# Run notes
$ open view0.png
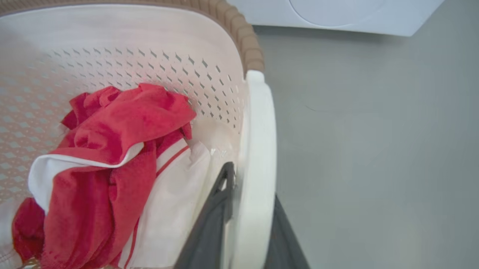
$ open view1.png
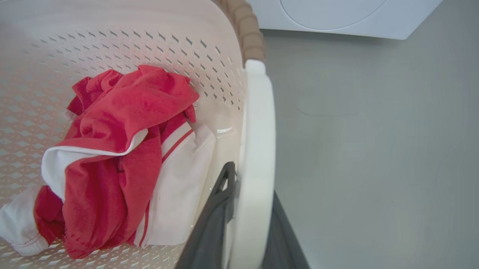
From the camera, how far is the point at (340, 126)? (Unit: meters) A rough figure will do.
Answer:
0.25 m
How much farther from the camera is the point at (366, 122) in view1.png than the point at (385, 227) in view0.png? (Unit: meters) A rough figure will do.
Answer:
0.03 m
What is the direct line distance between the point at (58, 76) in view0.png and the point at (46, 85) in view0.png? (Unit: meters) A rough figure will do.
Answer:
0.02 m
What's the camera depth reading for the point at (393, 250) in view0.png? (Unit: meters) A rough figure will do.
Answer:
0.20 m
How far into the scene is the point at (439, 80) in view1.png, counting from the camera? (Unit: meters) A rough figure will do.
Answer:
0.23 m
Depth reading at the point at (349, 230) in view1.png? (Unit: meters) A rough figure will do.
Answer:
0.22 m
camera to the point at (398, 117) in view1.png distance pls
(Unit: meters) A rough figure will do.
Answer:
0.23 m
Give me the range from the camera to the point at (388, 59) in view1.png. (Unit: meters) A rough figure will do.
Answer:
0.25 m
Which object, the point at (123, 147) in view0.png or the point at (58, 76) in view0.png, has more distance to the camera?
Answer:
The point at (58, 76) in view0.png
